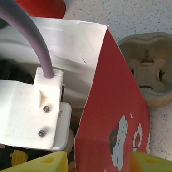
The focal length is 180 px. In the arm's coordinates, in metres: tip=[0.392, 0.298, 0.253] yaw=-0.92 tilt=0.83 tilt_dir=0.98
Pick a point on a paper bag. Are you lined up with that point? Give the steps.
Paper bag: at (108, 101)
Spot straight below the gripper: (98, 159)
Offset right in the picture ≈ 0.005 m
Offset up in the picture ≈ 0.033 m
Picture right, in the arm's axes = (cos(yaw), sin(yaw)) = (cos(-0.92), sin(-0.92)) = (0.606, -0.796)
Picture up, in the arm's axes = (-sin(yaw), cos(yaw)) = (0.796, 0.606)
Move = offset right * picture right + offset up * picture up = 0.005 * (0.606, -0.796) + 0.033 * (0.796, 0.606) = (0.029, 0.016) m
Goal = tip + move = (0.392, 0.298) + (0.029, 0.016) = (0.421, 0.314) m
Distance to move = sqrt(0.029^2 + 0.016^2) = 0.033 m
Lined up (within 0.02 m)? 0.033 >= 0.02, so no
